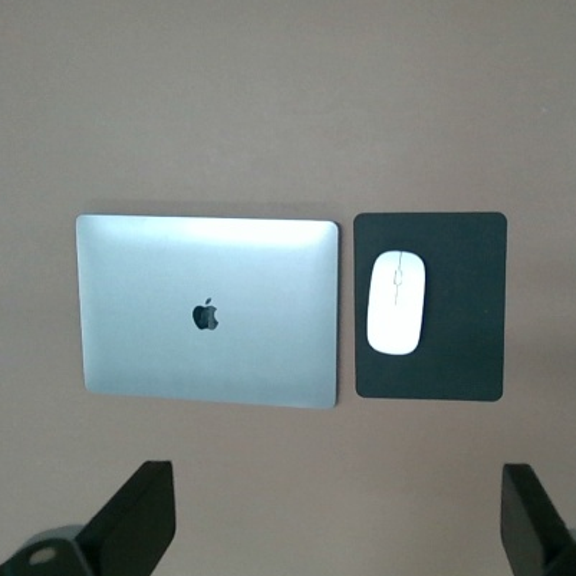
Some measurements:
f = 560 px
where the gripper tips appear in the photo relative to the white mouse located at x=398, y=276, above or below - Below.
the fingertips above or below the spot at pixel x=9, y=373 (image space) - Below.
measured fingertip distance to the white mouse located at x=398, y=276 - 44.3 centimetres.
